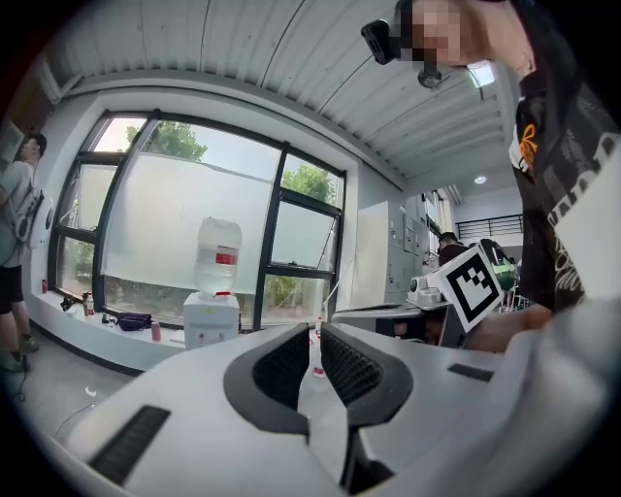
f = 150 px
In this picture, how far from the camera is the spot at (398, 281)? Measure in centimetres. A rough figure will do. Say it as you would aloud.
one hundred thirty-five centimetres

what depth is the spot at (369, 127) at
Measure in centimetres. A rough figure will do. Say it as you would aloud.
one hundred fifty-one centimetres

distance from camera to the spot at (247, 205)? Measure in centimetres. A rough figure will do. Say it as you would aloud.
one hundred forty-three centimetres

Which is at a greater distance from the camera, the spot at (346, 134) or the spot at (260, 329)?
the spot at (346, 134)

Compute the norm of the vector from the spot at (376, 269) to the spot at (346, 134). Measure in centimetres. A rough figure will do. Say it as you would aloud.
one hundred seventy-five centimetres

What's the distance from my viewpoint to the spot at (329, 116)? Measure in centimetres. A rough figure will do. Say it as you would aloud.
one hundred forty-five centimetres

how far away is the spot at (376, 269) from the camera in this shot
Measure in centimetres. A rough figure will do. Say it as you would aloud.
one hundred thirty-five centimetres

